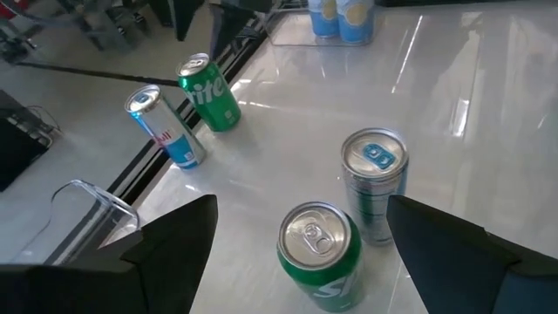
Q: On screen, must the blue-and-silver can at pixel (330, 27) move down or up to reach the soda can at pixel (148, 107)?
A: down
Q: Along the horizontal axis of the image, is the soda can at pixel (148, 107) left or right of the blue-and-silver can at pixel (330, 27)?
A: left
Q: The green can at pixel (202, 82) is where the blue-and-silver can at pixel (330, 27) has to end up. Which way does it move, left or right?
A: left
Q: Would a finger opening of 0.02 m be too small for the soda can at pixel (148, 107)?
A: yes
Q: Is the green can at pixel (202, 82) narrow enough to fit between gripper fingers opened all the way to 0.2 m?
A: yes
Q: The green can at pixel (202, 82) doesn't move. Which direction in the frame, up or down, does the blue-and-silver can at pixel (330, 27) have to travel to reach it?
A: down
